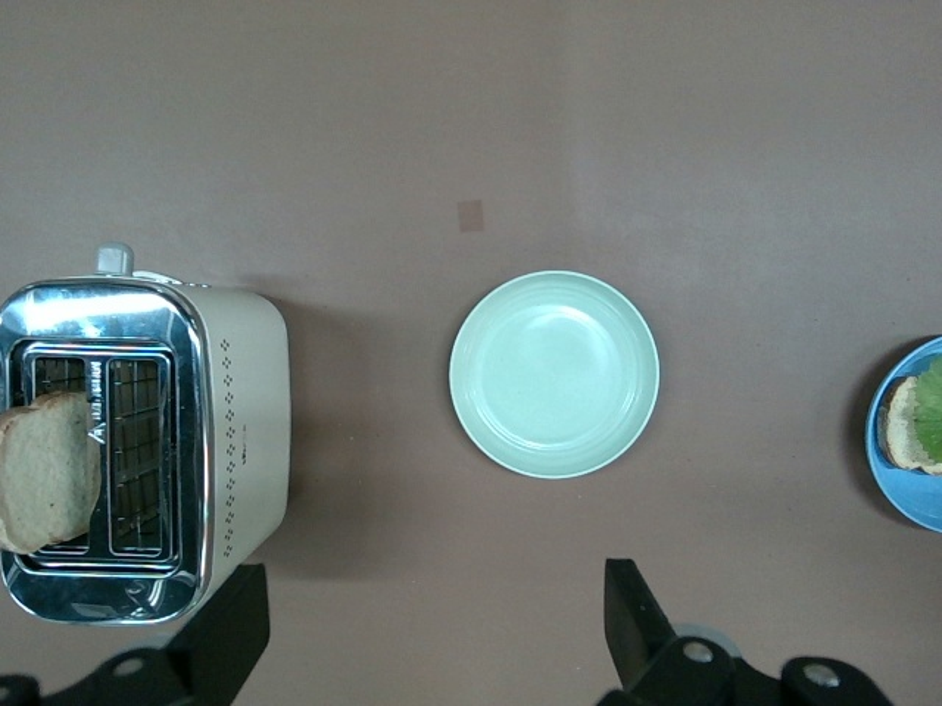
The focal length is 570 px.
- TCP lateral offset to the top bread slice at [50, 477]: Left by 27.9 cm.
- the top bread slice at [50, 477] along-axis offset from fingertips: 21.6 cm.
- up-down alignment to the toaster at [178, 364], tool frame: Up by 3.9 cm.
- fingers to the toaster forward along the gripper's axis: 22.7 cm.
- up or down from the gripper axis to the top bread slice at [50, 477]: Down.
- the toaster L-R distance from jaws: Left by 19.3 cm.
